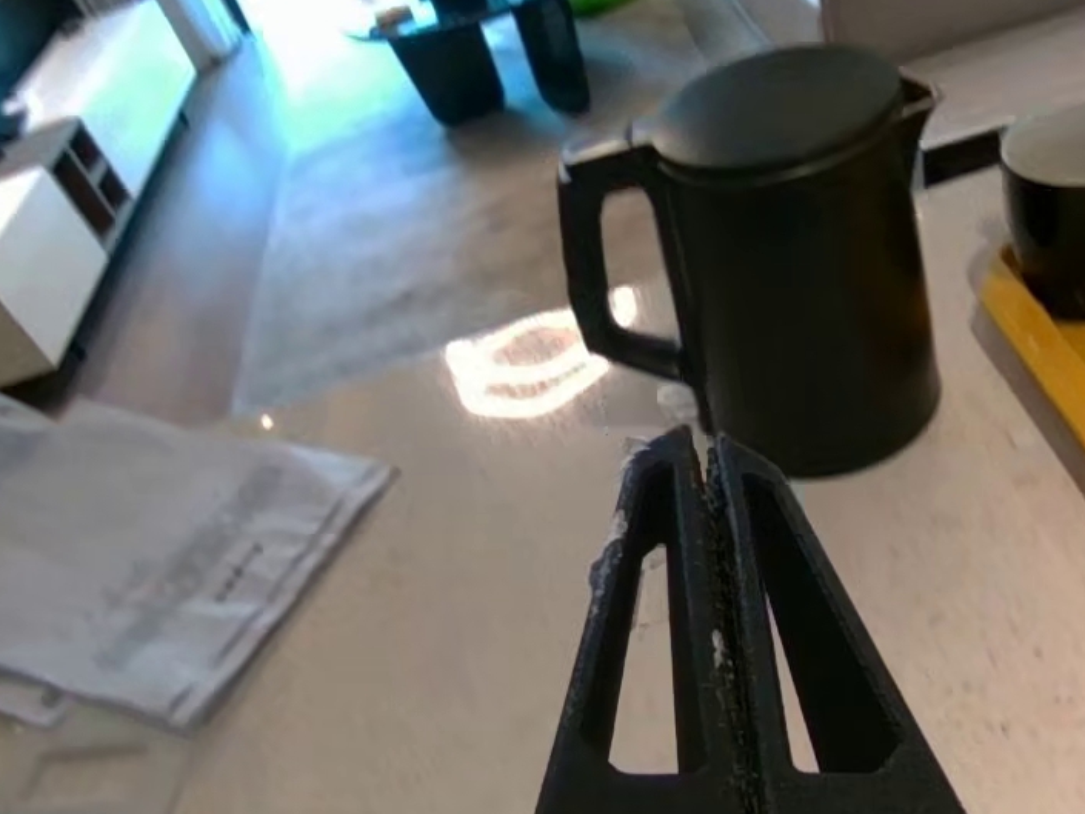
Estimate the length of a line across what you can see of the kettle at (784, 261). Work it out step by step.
Actual size ≈ 18.3 cm
Opposite edges: (563, 265), (922, 259)
Size in pixels = √((922 − 563)² + (265 − 259)²) = 359 px
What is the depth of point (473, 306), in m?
2.394
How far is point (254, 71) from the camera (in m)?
4.237
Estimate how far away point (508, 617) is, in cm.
55.7
